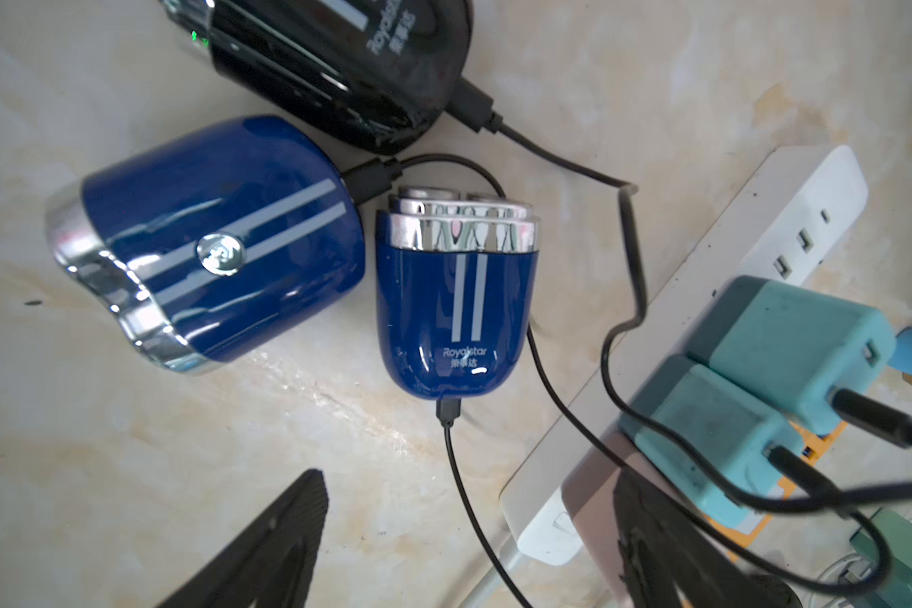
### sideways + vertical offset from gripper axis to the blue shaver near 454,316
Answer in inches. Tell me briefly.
Shift 0.2 inches left and 1.4 inches up.

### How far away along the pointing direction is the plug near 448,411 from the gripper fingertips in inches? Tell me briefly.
The plug near 448,411 is 1.5 inches ahead.

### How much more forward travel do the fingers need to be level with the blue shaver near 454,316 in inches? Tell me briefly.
1.2 inches.

